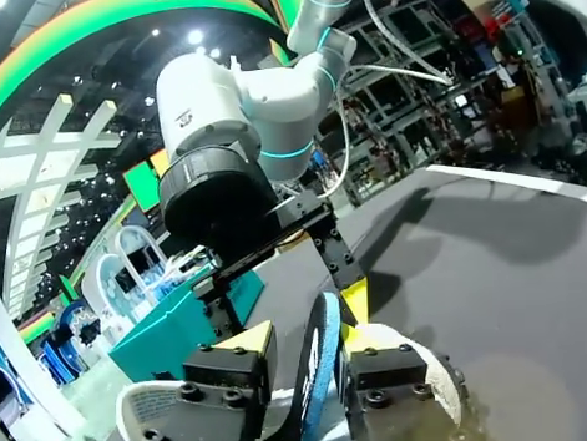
distance point (122, 118) to point (281, 283) (inches): 258.2
deeper of point (200, 305) and point (363, 192): point (363, 192)
point (434, 430) or point (414, 219) nearer camera: point (434, 430)
measured distance point (200, 305) to point (414, 219) (inches): 18.2
point (281, 283) z distance from camera (inches): 26.5
